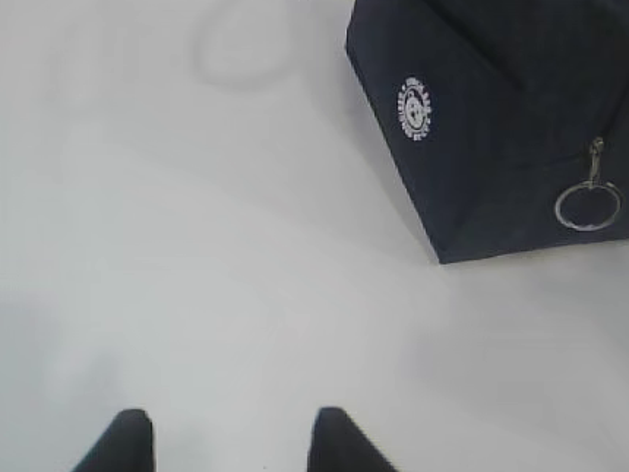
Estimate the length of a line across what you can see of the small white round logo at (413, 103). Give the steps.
Physical size ≈ 3.3 cm
Edges: (410, 77), (419, 141)
Apparent size = √((419 − 410)² + (141 − 77)²) = 65 px
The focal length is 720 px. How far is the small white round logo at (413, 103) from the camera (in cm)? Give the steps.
Depth = focal length × physical size ÷ apparent size = 720 × 3.3 ÷ 65 = 36.6 cm
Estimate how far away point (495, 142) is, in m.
0.322
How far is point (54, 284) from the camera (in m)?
0.411
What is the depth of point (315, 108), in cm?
47.2
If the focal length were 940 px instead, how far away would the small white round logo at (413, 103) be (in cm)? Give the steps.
Depth = focal length × physical size ÷ apparent size = 940 × 3.3 ÷ 65 = 47.7 cm
